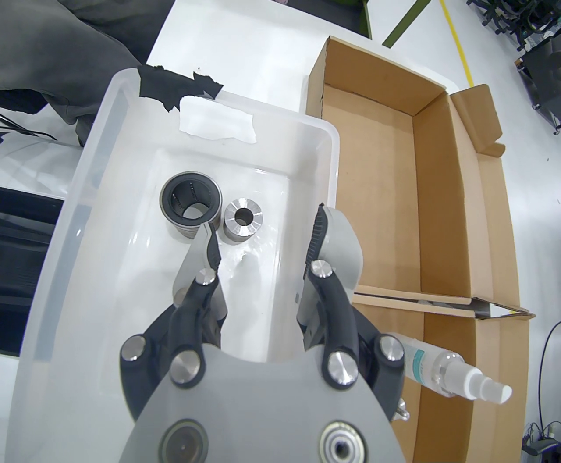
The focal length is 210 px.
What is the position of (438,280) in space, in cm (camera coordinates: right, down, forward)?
(22.7, 7.9, 27.3)

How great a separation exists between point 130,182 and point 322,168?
0.214 metres

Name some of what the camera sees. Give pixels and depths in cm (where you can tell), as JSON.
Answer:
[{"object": "cardboard box", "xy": [378, 185], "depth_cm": 31.6}, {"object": "spray bottle", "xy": [443, 368], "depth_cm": 17.2}, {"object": "clear plastic bin", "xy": [335, 144]}, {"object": "white paper scrap", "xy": [217, 122], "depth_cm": 20.6}, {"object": "smaller silver metal collar", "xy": [243, 219], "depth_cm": 22.5}, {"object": "black bearing sleeve", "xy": [190, 203], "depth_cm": 23.3}]

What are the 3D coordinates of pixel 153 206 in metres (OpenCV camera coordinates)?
(-0.136, -0.019, 0.238)

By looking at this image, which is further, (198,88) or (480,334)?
(480,334)

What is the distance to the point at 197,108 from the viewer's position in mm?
191

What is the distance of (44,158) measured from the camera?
1.362ft

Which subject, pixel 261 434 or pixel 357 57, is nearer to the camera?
pixel 261 434

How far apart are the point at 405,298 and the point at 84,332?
12.86 inches

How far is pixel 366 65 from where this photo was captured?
0.295 meters

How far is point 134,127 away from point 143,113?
0.080ft

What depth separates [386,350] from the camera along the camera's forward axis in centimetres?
6.8

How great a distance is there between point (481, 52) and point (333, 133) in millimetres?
3377

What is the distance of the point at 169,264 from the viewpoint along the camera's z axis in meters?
0.230

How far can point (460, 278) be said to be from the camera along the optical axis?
0.818ft

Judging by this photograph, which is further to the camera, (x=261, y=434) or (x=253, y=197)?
(x=253, y=197)

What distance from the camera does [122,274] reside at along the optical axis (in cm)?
21.7

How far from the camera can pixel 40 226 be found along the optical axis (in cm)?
49.9
